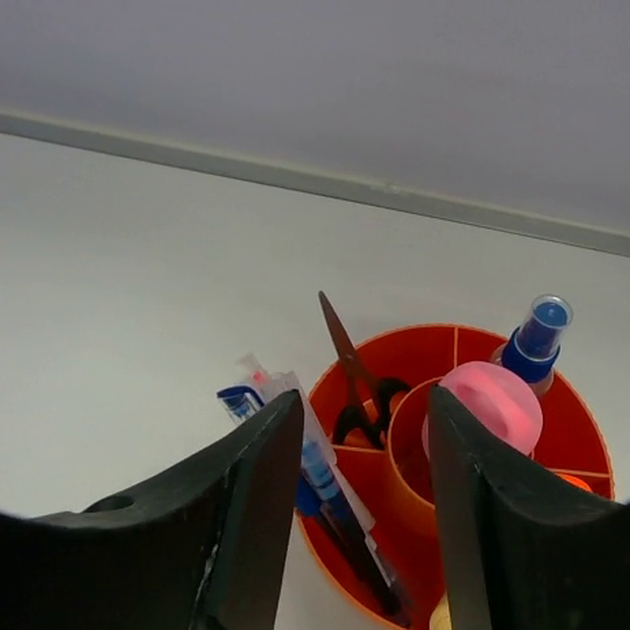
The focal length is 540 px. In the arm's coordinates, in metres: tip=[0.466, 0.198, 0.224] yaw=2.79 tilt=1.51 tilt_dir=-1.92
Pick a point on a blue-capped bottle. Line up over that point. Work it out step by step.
Blue-capped bottle: pixel (531, 353)
Where the gripper would land: (362, 521)
Error right in the image ≈ 0.070 m
Error up in the image ≈ 0.056 m
Image right, in the arm's axes = (cos(yaw), sin(yaw)) = (cos(2.79), sin(2.79)) = (-0.939, 0.344)
Image up, in the arm's axes = (-sin(yaw), cos(yaw)) = (-0.344, -0.939)
Move = error right × image right + error up × image up = 0.070 × (-0.939, 0.344) + 0.056 × (-0.344, -0.939) = (-0.085, -0.029) m
Goal = tip + move = (0.466, 0.198) + (-0.085, -0.029) = (0.381, 0.169) m
Length of the move = √((-0.085)² + (-0.029)²) = 0.090 m
Already lined up (within 0.02 m)? 0.090 ≥ 0.02, so no
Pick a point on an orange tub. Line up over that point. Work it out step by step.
Orange tub: pixel (390, 480)
Where the gripper would land: (362, 521)
Error right in the image ≈ 0.011 m
Error up in the image ≈ 0.013 m
Image right, in the arm's axes = (cos(yaw), sin(yaw)) = (cos(2.79), sin(2.79)) = (-0.939, 0.344)
Image up, in the arm's axes = (-sin(yaw), cos(yaw)) = (-0.344, -0.939)
Move = error right × image right + error up × image up = 0.011 × (-0.939, 0.344) + 0.013 × (-0.344, -0.939) = (-0.015, -0.008) m
Goal = tip + move = (0.466, 0.198) + (-0.015, -0.008) = (0.451, 0.190) m
Length of the move = √((-0.015)² + (-0.008)²) = 0.017 m
Already lined up (within 0.02 m)? 0.017 < 0.02, so yes
